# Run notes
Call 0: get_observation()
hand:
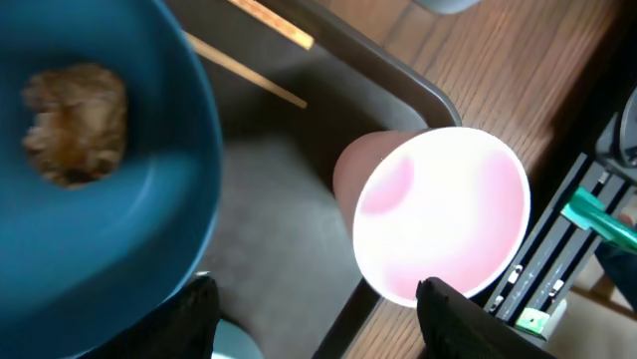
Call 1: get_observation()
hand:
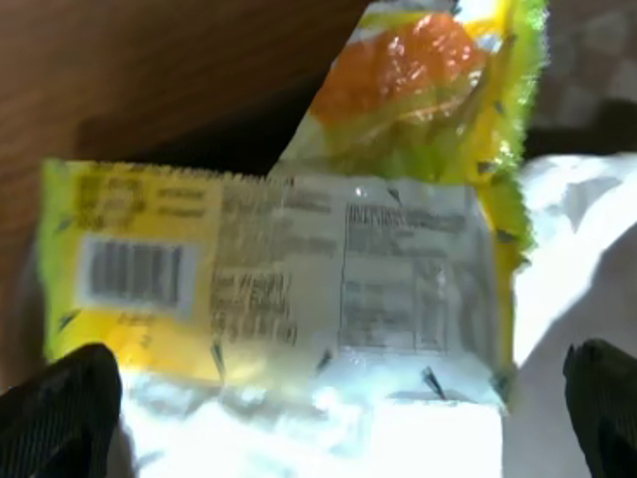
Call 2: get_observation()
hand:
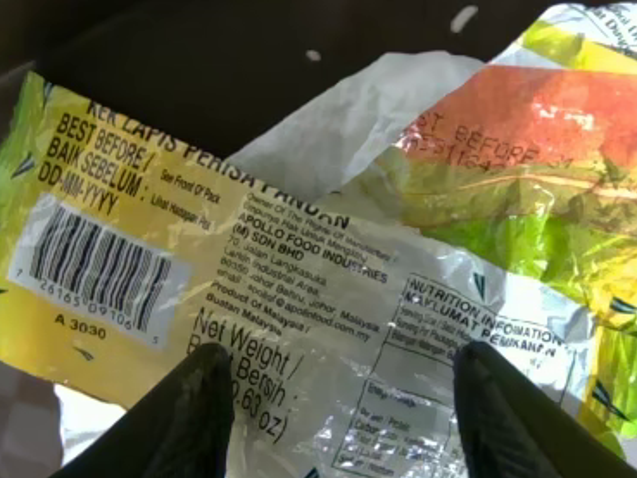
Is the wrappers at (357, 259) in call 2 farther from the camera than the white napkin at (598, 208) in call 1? no
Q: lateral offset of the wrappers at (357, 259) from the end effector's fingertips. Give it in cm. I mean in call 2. 0.3 cm to the right
